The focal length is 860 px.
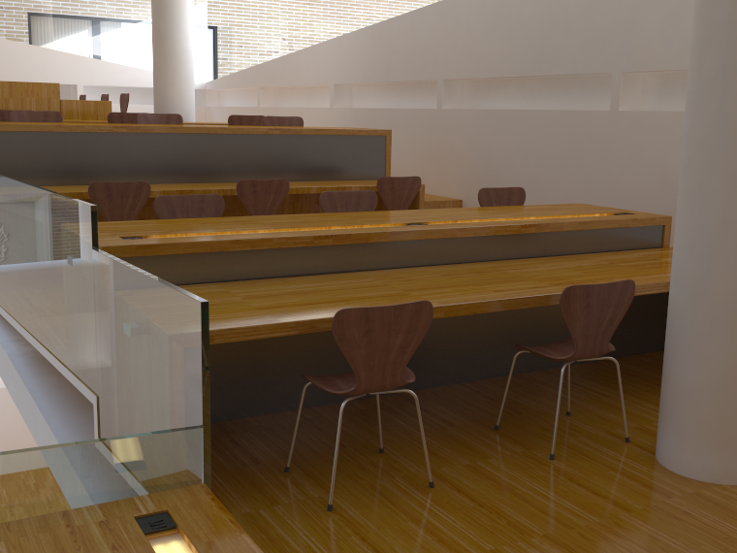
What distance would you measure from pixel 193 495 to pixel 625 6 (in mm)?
4698

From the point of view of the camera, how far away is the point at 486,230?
14.0 feet

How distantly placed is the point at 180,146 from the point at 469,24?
2.74m

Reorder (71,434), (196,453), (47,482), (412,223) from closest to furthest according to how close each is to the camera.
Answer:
(47,482) < (196,453) < (71,434) < (412,223)

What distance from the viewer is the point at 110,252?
3.40m

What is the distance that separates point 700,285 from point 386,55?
6.03m

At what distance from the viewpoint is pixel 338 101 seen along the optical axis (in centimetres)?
971

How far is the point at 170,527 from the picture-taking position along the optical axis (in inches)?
90.2

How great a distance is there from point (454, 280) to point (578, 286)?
658 millimetres

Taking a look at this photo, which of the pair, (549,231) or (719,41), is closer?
(719,41)

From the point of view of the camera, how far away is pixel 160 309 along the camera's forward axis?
2763mm

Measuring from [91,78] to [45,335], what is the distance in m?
9.38

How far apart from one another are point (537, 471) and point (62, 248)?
86.4 inches

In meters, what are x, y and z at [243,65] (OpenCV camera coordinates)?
(-1.78, -3.01, 12.30)

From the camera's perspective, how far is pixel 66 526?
7.46 ft

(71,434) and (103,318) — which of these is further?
(71,434)

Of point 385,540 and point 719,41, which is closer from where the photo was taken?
point 385,540

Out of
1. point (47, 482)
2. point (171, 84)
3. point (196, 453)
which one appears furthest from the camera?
point (171, 84)

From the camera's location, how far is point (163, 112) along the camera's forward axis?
9.06 m

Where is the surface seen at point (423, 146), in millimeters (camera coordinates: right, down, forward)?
(519, -1224, 8119)

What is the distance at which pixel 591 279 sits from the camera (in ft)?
12.7

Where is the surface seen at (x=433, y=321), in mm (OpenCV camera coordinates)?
(318, 218, 4162)

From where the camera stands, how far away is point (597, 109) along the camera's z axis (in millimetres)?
6387
